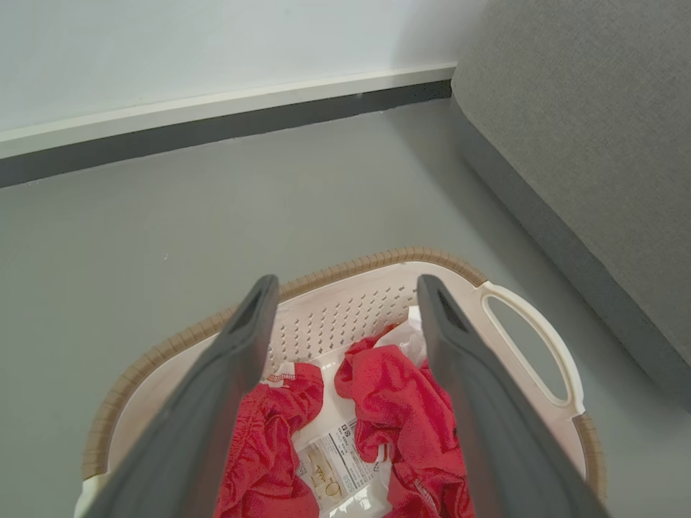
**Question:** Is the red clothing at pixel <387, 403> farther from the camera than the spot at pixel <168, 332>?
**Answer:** No

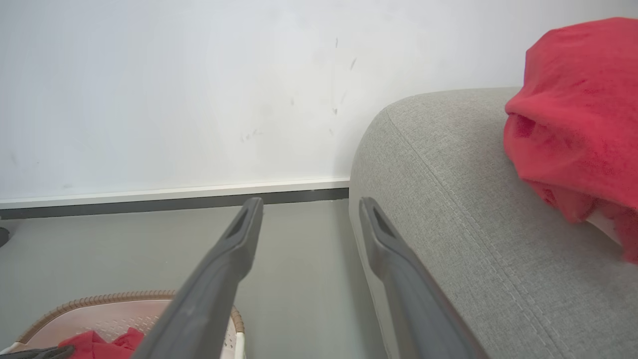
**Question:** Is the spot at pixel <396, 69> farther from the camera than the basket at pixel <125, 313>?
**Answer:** Yes

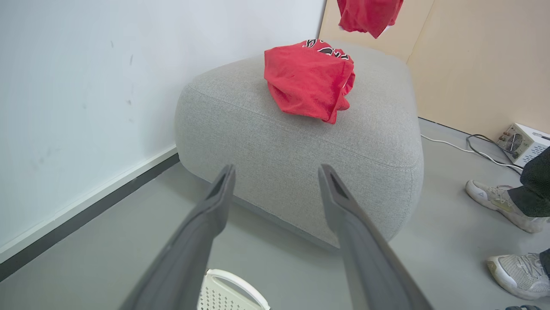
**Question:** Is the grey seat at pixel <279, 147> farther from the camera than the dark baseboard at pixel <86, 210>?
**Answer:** No

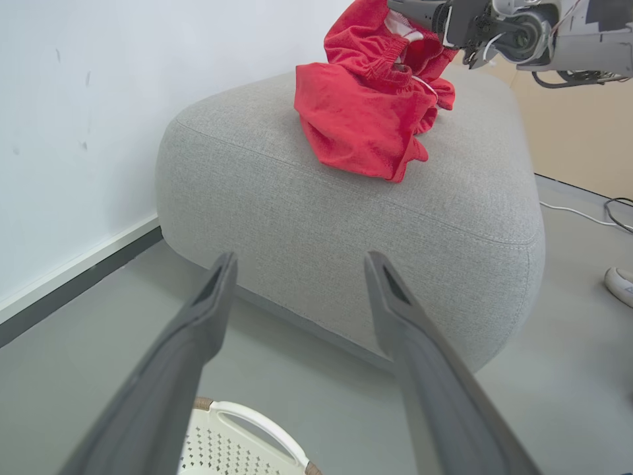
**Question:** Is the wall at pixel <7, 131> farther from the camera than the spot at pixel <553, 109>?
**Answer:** No

